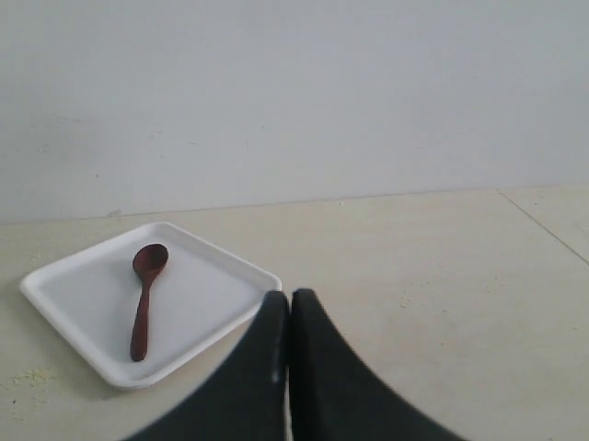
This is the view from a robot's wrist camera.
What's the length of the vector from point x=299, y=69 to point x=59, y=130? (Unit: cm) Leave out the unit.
33.4

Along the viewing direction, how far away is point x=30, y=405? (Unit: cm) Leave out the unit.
37.1

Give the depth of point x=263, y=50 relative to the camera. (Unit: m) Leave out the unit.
0.589

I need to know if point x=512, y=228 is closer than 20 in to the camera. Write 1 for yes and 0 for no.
0

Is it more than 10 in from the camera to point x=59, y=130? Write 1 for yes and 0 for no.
1

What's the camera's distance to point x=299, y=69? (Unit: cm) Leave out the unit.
60.4

